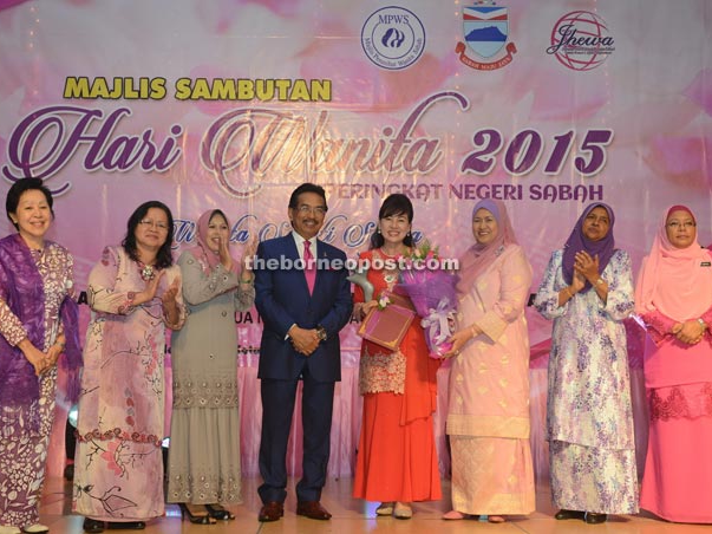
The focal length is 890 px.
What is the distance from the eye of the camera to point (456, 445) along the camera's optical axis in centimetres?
445

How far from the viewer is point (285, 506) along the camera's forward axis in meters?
4.79

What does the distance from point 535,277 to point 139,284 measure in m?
3.00

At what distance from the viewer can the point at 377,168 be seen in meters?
6.18

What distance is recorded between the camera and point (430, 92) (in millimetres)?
6174

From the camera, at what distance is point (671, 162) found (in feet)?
20.3

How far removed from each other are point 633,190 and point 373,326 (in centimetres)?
270

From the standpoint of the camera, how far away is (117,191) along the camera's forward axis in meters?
6.09

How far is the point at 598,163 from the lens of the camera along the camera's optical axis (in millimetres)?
6185

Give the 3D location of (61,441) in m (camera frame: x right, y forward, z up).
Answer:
(-1.98, 6.01, -1.17)

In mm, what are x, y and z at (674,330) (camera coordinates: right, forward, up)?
(1598, 4486, -317)

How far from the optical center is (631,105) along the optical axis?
6213mm

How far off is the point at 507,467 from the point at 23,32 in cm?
432

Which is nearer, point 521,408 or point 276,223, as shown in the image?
point 521,408

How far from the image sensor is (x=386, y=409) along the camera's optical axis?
443 cm

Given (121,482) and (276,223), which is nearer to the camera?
(121,482)

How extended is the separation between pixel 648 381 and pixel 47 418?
2951mm

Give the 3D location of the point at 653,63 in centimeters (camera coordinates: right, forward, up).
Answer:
(207, 623, 142)

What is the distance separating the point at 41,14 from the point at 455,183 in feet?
10.0

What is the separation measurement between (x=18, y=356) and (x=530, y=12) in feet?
13.5

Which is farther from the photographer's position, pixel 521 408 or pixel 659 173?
pixel 659 173
